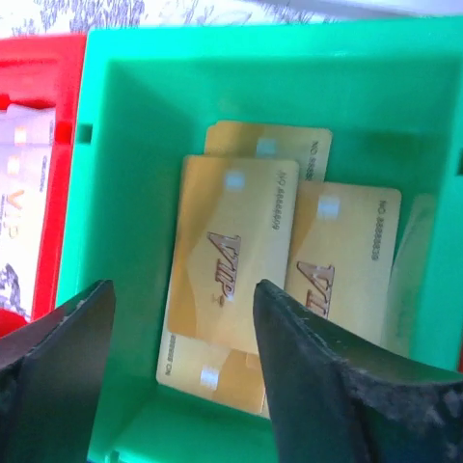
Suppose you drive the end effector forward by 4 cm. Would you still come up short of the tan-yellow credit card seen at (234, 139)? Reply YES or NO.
YES
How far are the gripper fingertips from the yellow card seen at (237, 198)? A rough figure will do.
about 6 cm
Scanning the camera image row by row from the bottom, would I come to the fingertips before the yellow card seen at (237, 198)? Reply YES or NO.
YES
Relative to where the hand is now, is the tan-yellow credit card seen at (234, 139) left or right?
right
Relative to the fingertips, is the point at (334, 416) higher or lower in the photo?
lower
